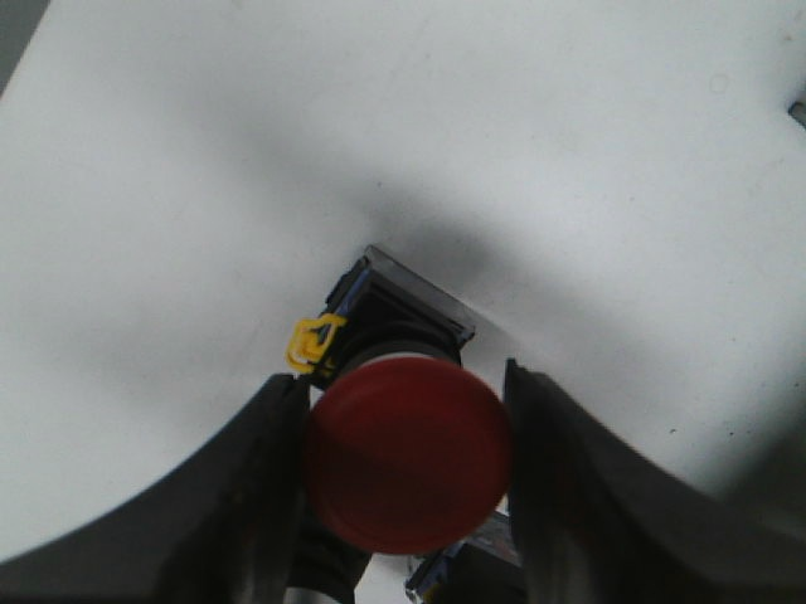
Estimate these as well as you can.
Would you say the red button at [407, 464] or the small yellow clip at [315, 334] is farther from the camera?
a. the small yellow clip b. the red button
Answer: a
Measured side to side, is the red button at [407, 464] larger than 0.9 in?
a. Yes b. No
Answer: a
